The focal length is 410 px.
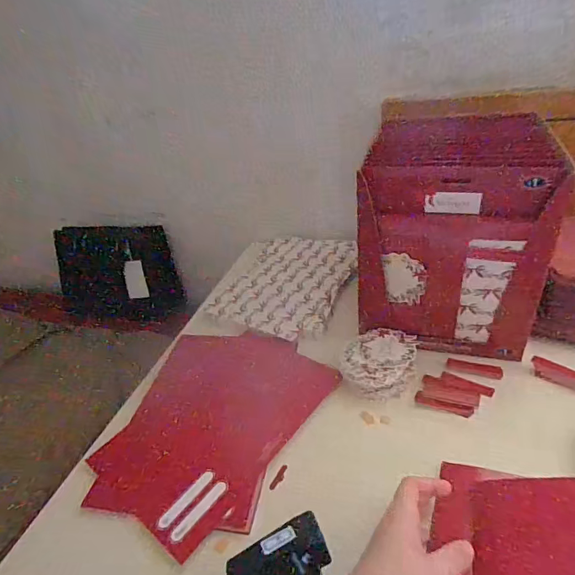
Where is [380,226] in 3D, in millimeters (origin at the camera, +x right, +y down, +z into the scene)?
(106, -69, 466)

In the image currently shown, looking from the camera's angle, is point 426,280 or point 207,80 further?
point 207,80

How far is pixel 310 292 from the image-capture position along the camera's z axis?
652 millimetres

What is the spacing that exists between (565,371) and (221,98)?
2.131ft

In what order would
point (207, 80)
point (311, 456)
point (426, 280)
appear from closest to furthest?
point (311, 456) < point (426, 280) < point (207, 80)

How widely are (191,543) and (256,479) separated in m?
0.08

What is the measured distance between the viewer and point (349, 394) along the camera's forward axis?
1.576 feet

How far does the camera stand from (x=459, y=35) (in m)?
0.61

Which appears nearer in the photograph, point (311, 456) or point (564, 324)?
point (311, 456)

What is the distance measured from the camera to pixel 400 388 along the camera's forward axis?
48.9cm

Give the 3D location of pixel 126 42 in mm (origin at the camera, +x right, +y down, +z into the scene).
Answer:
(-224, -340, 570)

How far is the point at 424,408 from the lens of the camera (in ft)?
1.52

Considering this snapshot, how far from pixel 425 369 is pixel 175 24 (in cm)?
60.8

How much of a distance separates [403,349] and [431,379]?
0.165 feet

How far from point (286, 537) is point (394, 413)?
0.22 m

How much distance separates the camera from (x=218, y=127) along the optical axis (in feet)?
2.37

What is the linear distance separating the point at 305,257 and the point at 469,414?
38.9 centimetres

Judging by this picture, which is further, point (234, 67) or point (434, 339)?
point (234, 67)

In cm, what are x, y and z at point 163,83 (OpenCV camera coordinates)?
(-19.2, -31.6, 63.4)

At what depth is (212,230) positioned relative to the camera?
778 mm

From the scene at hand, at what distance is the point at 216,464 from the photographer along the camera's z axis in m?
0.43

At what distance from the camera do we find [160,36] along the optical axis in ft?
1.98

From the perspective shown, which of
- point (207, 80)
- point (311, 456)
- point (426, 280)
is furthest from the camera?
point (207, 80)
